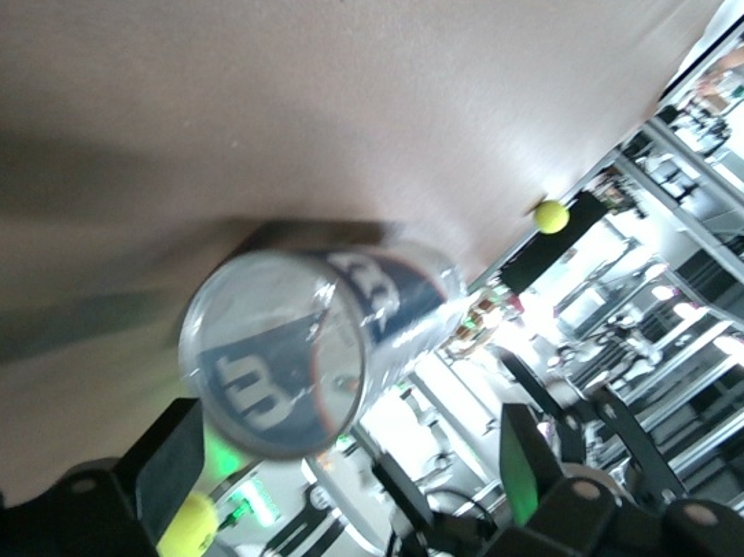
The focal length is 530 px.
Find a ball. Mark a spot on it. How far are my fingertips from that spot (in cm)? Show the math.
Where the fingertips would meet: pixel (352, 434), depth ~ 16.4 cm
Ball: pixel (551, 214), depth ~ 107.1 cm
Forward = object depth - fingertip depth = 107.1 - 16.4 = 90.7 cm
Right of the fingertips ~ 34.3 cm
Down from the fingertips ~ -10.0 cm
Distance = sqrt(forward**2 + right**2 + down**2) = sqrt(90.7**2 + 34.3**2 + (-10.0)**2) = 97.5 cm
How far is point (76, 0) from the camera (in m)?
0.084
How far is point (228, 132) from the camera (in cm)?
13.9
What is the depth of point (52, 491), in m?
0.105
